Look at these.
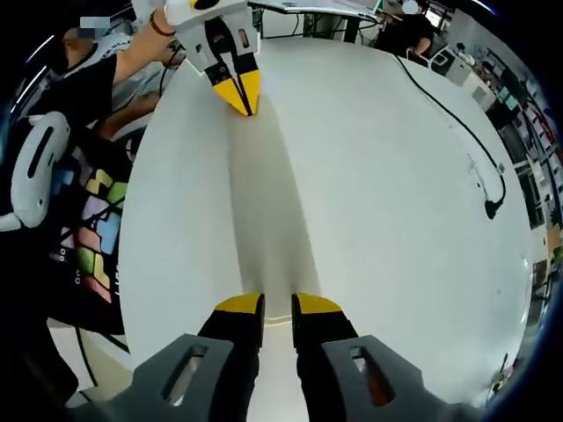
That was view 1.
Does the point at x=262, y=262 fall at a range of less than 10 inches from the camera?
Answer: Yes
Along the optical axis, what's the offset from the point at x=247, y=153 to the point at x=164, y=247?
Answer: -1.3 inches
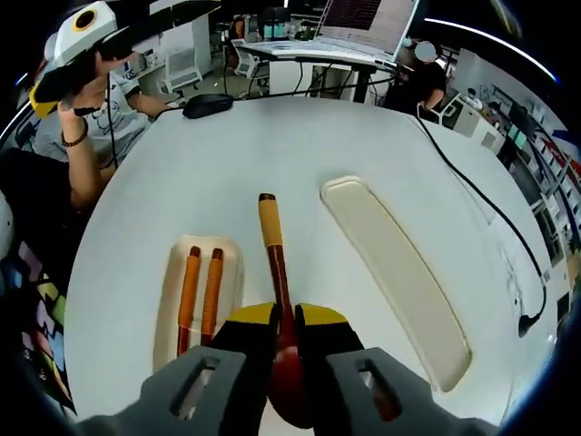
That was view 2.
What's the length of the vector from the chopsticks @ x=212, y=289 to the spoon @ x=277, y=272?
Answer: 1.9 inches
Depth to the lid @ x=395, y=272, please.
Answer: 5.3 inches
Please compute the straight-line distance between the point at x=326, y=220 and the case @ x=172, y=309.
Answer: 5.7 inches
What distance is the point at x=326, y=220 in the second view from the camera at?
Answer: 6.5 inches
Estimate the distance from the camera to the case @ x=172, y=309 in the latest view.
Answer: 4.3 inches
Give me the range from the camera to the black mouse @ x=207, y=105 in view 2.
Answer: 10.9 inches
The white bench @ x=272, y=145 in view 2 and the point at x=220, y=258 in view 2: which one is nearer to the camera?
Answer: The point at x=220, y=258 in view 2
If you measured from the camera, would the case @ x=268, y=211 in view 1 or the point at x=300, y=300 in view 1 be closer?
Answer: The point at x=300, y=300 in view 1
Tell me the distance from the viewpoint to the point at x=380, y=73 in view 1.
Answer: 10.9 inches
